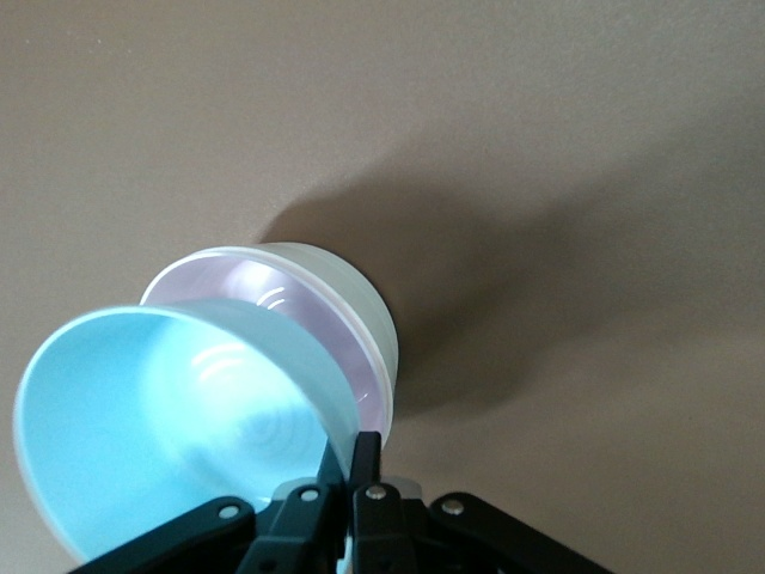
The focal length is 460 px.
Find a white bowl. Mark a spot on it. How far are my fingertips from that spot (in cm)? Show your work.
Where the fingertips would meet: pixel (355, 457), depth ≈ 16.4 cm
White bowl: pixel (360, 313), depth ≈ 19.5 cm
Forward = object depth - fingertip depth = 19.5 - 16.4 = 3.1 cm
Right of the fingertips ≈ 0.0 cm
Down from the fingertips ≈ -4.9 cm
Total distance = √(forward² + right² + down²) = √(3.1² + 0.0² + (-4.9)²) = 5.8 cm
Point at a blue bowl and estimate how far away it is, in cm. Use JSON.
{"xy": [169, 419], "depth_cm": 19.1}
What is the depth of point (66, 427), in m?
0.164
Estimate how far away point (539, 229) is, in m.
0.187
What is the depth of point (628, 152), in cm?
16.8
